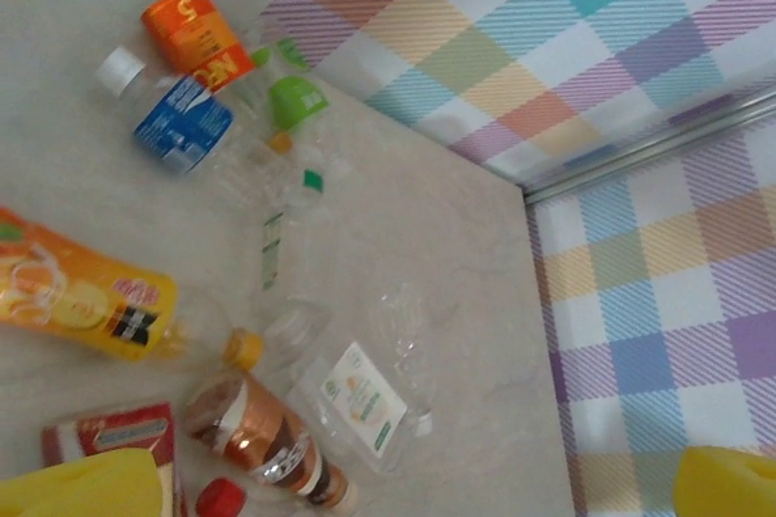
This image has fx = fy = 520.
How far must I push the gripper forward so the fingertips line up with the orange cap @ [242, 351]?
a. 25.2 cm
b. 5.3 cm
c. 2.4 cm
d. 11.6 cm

a

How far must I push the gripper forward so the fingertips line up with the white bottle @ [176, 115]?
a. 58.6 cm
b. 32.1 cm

b

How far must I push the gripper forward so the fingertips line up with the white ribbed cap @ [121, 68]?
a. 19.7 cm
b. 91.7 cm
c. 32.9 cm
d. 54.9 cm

c

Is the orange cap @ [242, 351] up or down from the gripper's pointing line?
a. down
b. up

a

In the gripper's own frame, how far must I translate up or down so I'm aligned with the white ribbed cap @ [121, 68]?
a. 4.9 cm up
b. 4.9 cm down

a

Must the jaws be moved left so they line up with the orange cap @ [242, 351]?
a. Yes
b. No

a

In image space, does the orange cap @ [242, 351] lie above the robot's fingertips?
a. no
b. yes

b

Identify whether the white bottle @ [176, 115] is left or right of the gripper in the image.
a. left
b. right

a

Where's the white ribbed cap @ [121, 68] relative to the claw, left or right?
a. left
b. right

a

